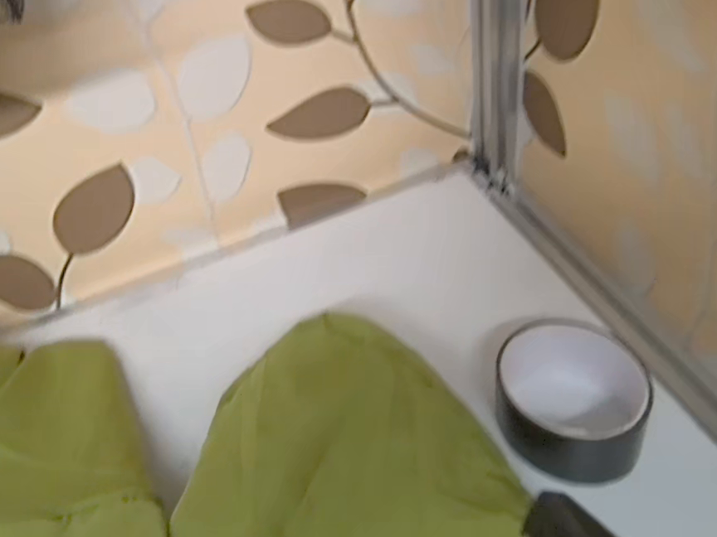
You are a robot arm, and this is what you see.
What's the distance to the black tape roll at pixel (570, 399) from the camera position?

404 millimetres

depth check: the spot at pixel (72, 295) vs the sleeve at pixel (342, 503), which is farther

The spot at pixel (72, 295)

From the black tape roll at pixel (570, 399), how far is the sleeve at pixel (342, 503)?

160 millimetres

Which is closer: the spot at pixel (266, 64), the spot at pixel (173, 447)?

The spot at pixel (173, 447)

